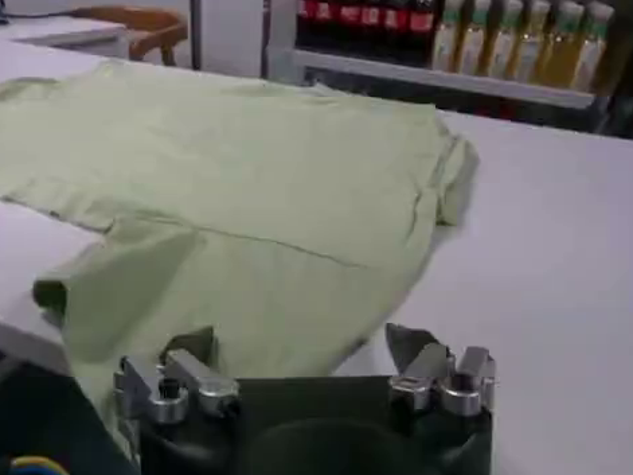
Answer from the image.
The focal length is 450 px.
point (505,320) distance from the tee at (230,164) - 276 mm.
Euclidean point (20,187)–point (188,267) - 178 mm.
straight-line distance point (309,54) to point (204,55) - 942 mm.
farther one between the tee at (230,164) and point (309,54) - Point (309,54).
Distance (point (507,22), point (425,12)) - 217 mm.
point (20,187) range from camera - 340 mm.
